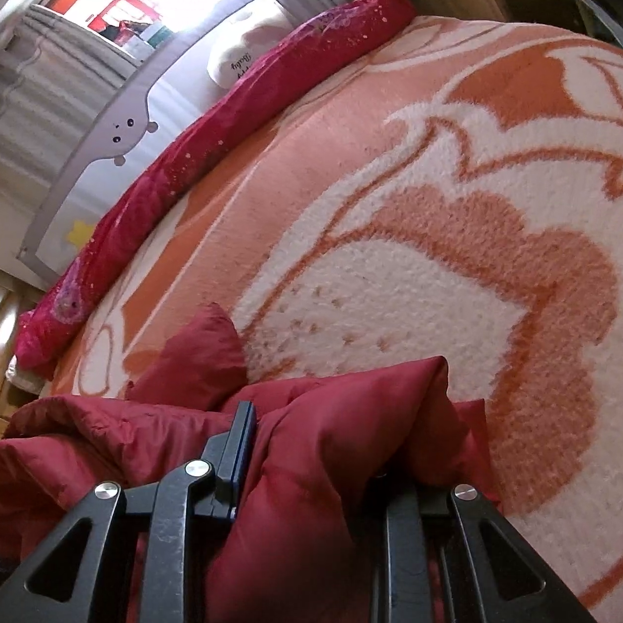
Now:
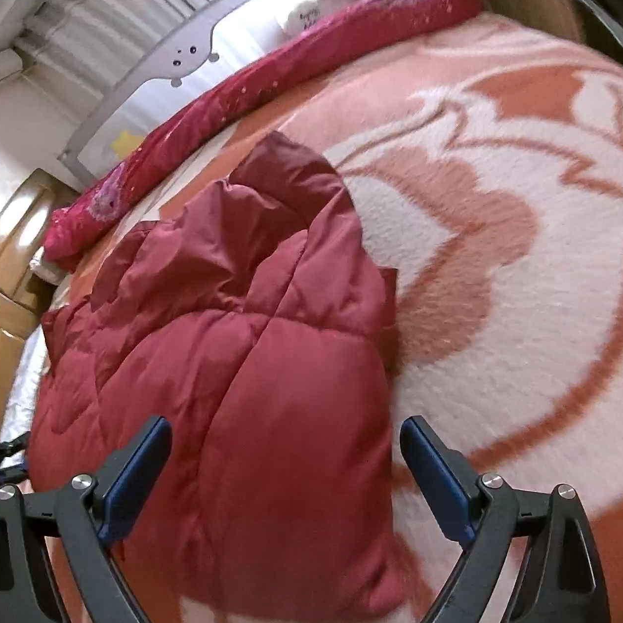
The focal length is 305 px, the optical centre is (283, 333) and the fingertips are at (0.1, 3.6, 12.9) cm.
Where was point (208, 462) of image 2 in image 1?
out of view
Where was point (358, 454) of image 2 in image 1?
out of view
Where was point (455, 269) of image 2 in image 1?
[543, 365]
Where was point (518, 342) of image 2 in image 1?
out of view
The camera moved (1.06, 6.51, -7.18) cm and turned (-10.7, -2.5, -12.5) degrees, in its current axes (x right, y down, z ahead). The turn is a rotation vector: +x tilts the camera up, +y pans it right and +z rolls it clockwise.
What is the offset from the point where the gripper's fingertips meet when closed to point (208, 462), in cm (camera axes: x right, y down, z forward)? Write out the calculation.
In image 1: out of view, so can't triangulate
Depth ≈ 12.5 cm
Right of the camera ≈ -3.4 cm
Down from the camera ≈ 5.8 cm
From the fingertips = (right, down, depth) − fingertips = (-3.4, 5.8, 12.5) − (0.1, 3.6, 12.9) = (-3.5, 2.2, -0.4) cm
Would the fingertips close on that exact spot? no
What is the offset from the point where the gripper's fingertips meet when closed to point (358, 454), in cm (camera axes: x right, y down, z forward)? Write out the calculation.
In image 1: out of view, so can't triangulate
Depth ≈ 11.0 cm
Right of the camera ≈ 2.9 cm
Down from the camera ≈ 4.7 cm
From the fingertips = (right, down, depth) − fingertips = (2.9, 4.7, 11.0) − (0.1, 3.6, 12.9) = (2.8, 1.1, -1.9) cm
Would the fingertips close on that exact spot? maybe
